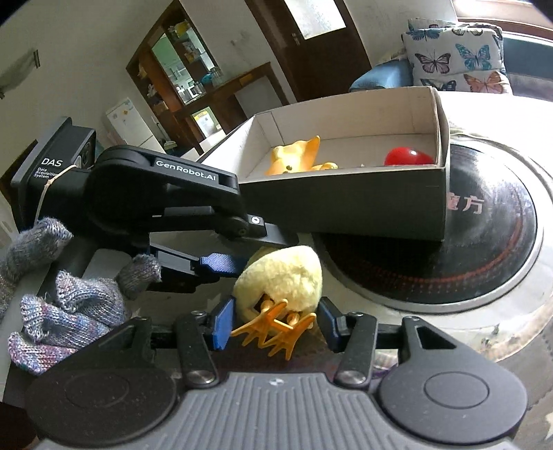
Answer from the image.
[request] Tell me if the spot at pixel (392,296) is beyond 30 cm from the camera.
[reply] no
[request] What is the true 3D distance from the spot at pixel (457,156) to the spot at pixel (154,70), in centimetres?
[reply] Approximately 460.6 cm.
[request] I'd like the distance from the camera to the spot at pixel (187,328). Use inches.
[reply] 3.2 in, roughly.
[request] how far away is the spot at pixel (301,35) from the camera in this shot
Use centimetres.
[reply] About 186.2 cm.
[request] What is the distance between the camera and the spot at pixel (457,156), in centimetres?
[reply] The depth is 23.0 cm.
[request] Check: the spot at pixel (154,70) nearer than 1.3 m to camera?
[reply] no
